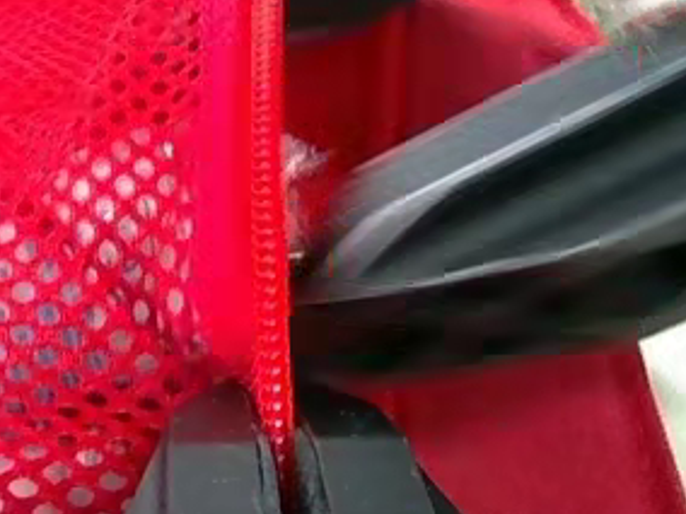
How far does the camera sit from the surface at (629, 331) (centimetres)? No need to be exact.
10 centimetres
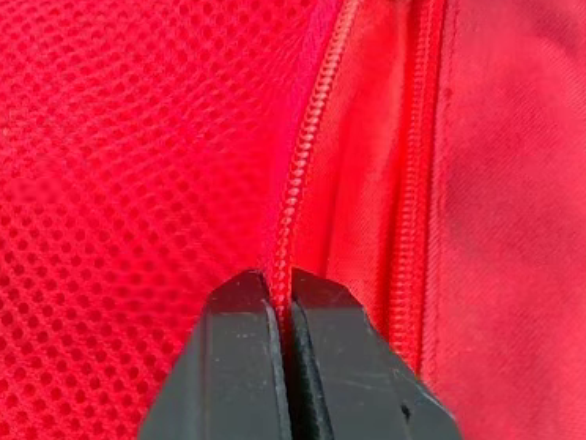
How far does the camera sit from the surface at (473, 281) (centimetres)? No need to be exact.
11 centimetres
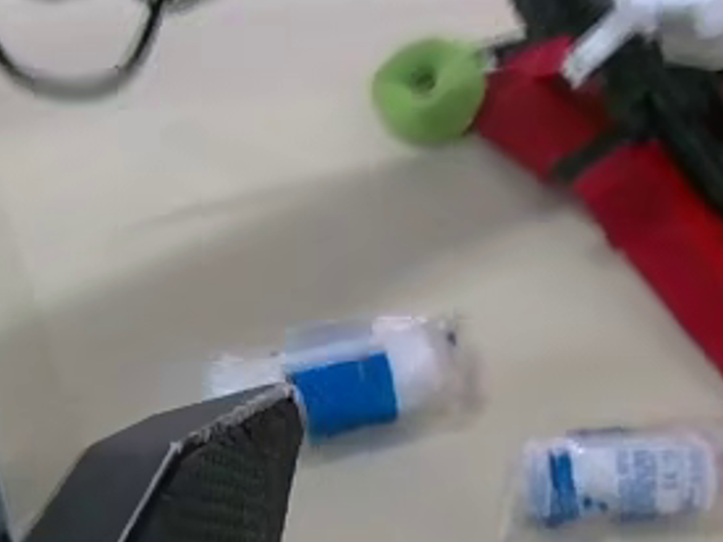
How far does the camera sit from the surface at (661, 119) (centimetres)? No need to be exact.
43 centimetres
